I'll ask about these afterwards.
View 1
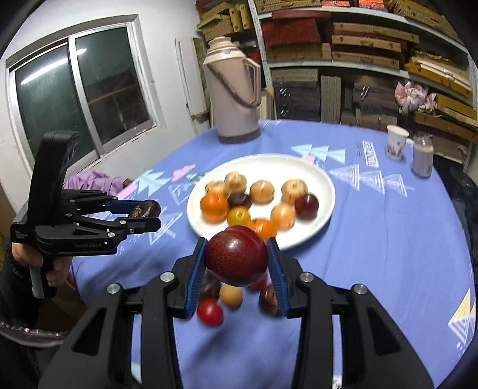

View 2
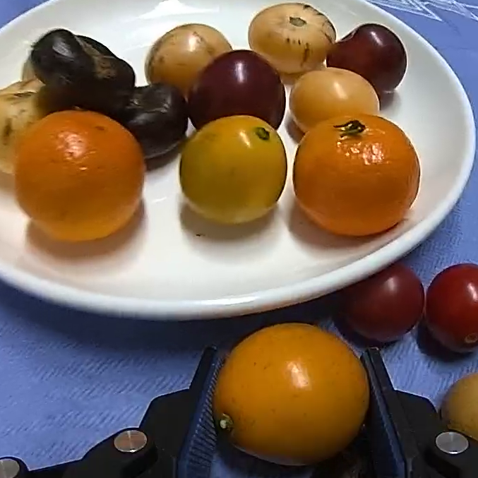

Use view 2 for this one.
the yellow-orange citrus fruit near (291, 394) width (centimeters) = 3.6
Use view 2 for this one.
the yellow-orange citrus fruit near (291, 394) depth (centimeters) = 9.2
